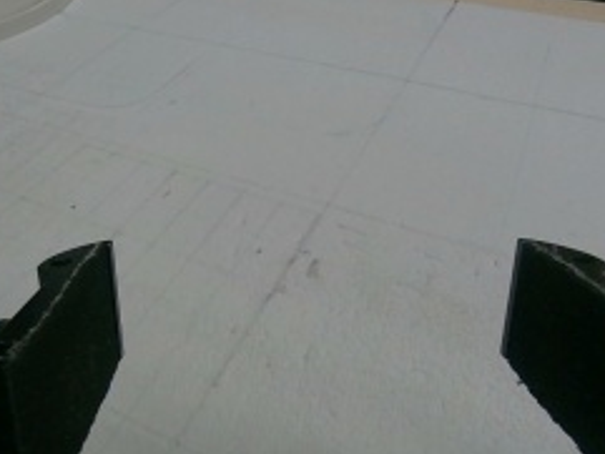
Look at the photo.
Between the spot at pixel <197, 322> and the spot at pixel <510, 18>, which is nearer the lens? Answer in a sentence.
The spot at pixel <197, 322> is closer.
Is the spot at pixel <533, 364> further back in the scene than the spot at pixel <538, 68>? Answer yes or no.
No.
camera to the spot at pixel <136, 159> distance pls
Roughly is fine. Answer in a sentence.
The depth is 11 inches.
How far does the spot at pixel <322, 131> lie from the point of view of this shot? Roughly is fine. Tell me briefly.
12 inches from the camera.
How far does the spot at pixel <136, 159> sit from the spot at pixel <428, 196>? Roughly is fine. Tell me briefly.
About 6 inches.
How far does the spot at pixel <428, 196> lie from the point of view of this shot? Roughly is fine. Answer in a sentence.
It's 10 inches away.
